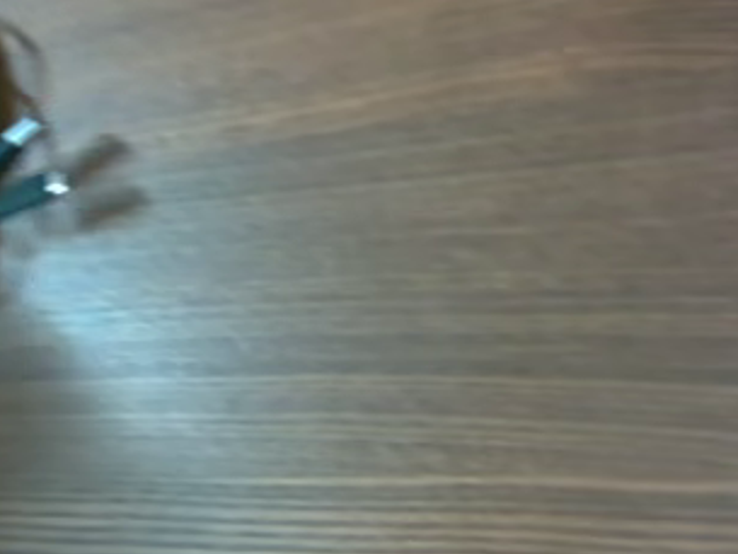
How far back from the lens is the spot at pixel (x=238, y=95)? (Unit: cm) 28.4 cm
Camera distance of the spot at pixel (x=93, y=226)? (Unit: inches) 11.5 in
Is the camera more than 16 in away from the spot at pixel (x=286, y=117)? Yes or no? No
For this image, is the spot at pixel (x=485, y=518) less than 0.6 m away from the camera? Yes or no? Yes
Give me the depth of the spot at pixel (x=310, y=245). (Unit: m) 0.272 m
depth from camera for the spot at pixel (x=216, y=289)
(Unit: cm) 27.8 cm
